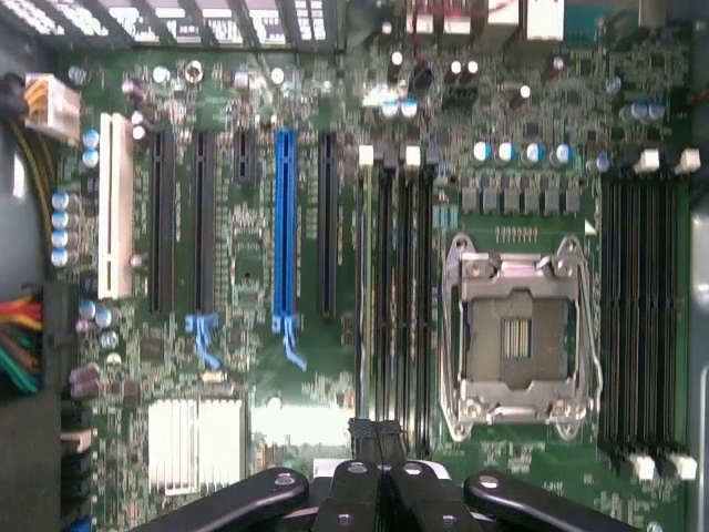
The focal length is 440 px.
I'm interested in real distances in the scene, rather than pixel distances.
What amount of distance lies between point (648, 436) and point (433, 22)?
232 millimetres

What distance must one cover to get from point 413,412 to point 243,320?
9.8cm

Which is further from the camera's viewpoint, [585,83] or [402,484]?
[585,83]

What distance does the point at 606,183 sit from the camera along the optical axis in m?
0.220

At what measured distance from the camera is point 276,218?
21.6 cm

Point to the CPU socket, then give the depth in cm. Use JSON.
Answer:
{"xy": [514, 333], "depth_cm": 22.0}

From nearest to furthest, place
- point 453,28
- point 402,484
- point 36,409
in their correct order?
1. point 402,484
2. point 36,409
3. point 453,28

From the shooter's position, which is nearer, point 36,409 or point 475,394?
point 36,409

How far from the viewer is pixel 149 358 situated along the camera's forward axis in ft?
0.714

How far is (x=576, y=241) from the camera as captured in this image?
222 millimetres

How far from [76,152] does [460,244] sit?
0.200 meters

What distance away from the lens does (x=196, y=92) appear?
219 mm

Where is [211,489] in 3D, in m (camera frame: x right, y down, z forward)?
(-0.069, 0.106, 0.210)

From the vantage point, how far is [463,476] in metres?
0.222

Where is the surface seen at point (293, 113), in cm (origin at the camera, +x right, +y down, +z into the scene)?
(-3.1, -8.0, 22.1)

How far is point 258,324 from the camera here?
0.220m

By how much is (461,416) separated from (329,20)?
0.645 feet

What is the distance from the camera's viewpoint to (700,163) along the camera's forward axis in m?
0.220
